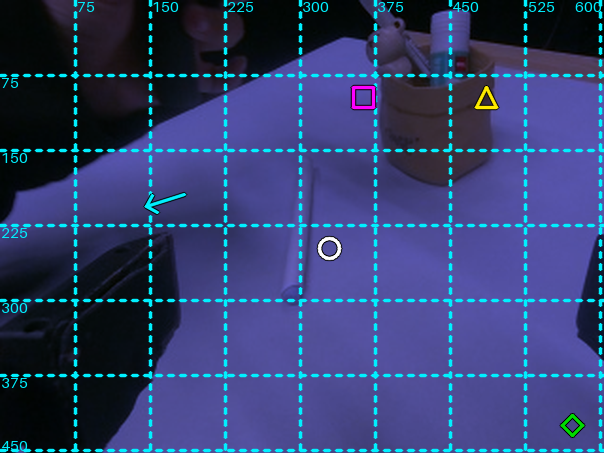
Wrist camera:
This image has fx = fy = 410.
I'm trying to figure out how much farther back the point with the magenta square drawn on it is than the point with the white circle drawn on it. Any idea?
Approx. 15.8 cm.

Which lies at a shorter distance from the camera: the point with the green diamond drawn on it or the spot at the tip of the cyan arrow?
The point with the green diamond drawn on it.

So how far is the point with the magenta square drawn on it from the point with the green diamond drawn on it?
Approx. 35.3 cm.

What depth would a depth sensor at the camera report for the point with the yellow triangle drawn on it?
Approx. 25.5 cm.

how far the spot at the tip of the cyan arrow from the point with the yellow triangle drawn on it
Approx. 28.8 cm.

